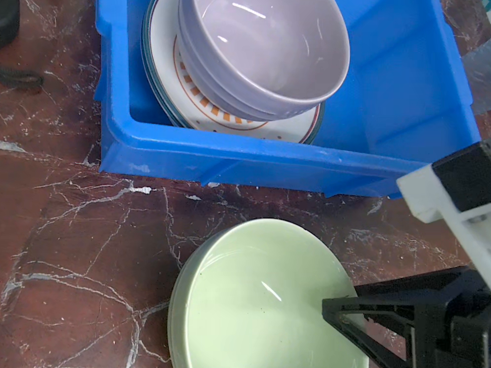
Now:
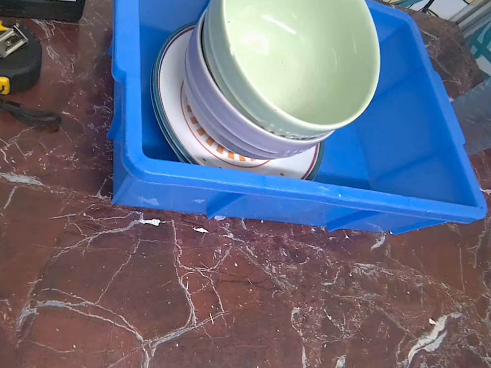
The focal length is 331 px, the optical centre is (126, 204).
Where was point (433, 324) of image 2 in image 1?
hidden
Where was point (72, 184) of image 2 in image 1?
[57, 151]
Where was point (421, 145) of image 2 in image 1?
[426, 106]
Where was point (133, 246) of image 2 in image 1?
[123, 215]
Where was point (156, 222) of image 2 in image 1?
[147, 190]
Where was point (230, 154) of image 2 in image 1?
[225, 116]
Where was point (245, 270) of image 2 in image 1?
hidden
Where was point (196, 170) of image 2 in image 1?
[188, 135]
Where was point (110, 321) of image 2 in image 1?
[100, 292]
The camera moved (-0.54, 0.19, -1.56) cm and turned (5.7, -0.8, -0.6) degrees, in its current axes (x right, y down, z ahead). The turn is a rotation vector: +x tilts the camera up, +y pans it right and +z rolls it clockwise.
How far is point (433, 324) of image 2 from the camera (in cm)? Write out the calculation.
Match in image 1: hidden, so can't triangulate
Estimated depth: about 38.4 cm
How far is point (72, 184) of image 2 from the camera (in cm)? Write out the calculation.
Match in image 1: (57, 151)
Lens distortion: small
Without the rotation = (57, 151) rotated by (-5.7, 0.8, 0.6) degrees = (63, 184)
Shift in x = 63 - 72 = -9 px, too small to triangulate
Estimated depth: about 31.1 cm
